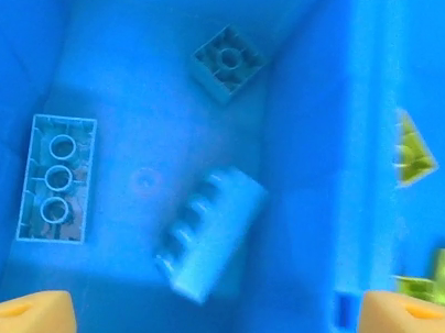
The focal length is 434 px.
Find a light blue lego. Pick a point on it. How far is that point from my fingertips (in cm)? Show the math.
Where the fingertips would meet: at (216, 315), depth ≈ 9.3 cm
Light blue lego: at (211, 232), depth ≈ 21.2 cm
Ahead = object depth - fingertip depth = 21.2 - 9.3 = 11.9 cm
Right of the fingertips ≈ -0.1 cm
Down from the fingertips ≈ 0.4 cm
Straight-line distance = sqrt(ahead^2 + right^2 + down^2) = sqrt(11.9^2 + (-0.1)^2 + 0.4^2) = 11.9 cm
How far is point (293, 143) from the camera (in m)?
0.20
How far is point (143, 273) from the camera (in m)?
0.23
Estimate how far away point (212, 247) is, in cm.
21.1
